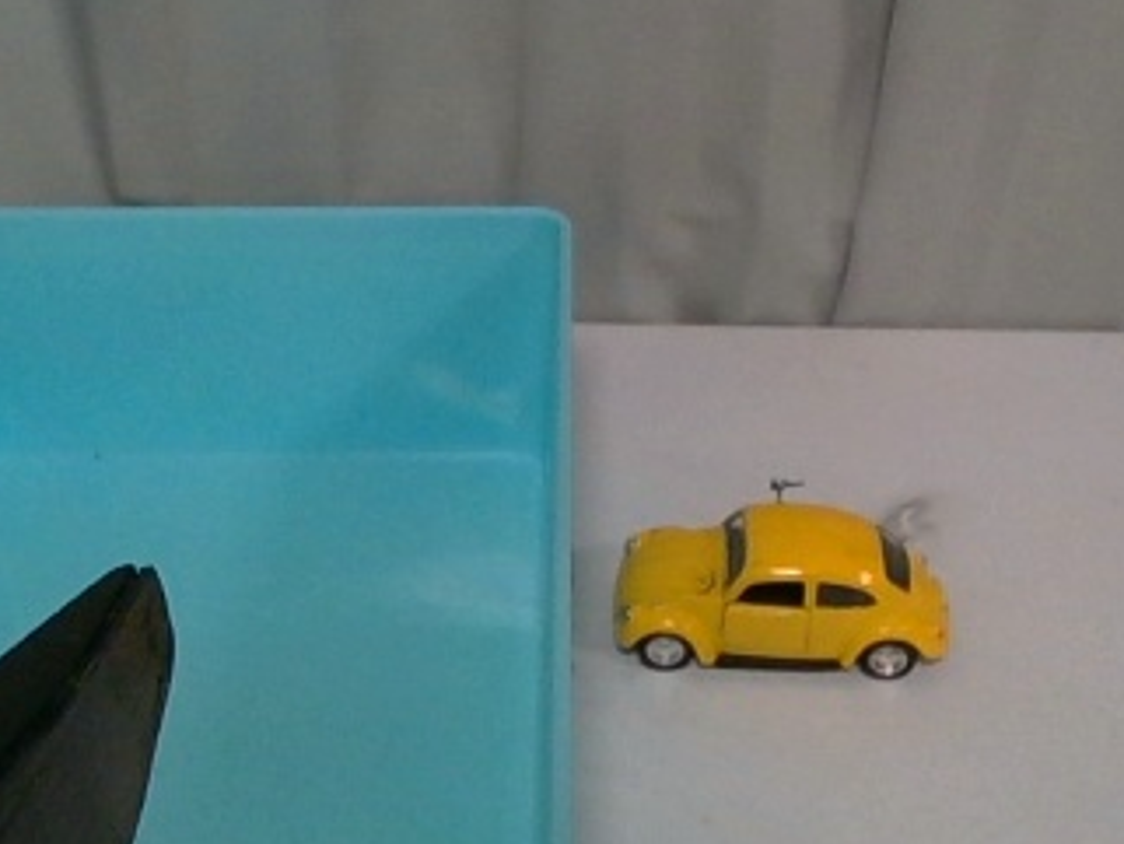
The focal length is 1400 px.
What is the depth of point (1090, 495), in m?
0.518
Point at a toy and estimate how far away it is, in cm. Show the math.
Location: (800, 579)
Opposite edges: (621, 572), (940, 583)
Apparent span = √((940 − 621)² + (583 − 572)²) = 319 px
Physical span ≈ 10.0 cm
Distance from the camera = focal length × physical span / apparent span = 1400 × 10.0 / 319 = 43.9 cm
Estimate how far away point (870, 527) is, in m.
0.444
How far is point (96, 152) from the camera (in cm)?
54.9
